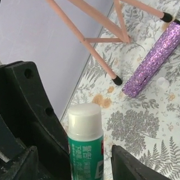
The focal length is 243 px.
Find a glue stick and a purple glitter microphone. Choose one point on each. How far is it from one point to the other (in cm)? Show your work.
Glue stick: pixel (86, 163), depth ≈ 13.3 cm
Purple glitter microphone: pixel (163, 45), depth ≈ 51.5 cm
Gap in the image plane ≈ 25.9 cm
Depth gap = 51.5 - 13.3 = 38.2 cm
Total distance = √(gap in the image plane² + depth gap²) = √(25.9² + 38.2²) = 46.2 cm
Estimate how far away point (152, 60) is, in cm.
53.1
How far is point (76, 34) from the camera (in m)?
0.54
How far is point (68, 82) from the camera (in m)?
0.85
